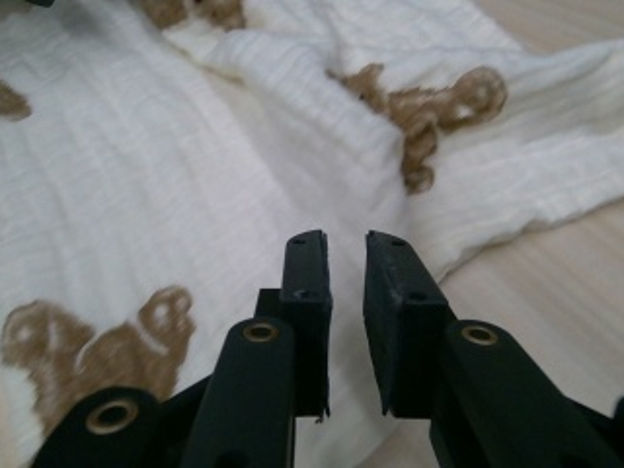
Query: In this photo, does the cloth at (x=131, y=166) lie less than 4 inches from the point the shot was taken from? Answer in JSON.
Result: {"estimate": false}
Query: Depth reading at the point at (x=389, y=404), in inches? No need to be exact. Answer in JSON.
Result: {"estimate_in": 3}
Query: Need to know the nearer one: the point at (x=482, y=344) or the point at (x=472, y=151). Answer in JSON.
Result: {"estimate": "point at (x=482, y=344)"}
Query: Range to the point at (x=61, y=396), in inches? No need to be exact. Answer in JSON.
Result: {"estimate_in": 5}
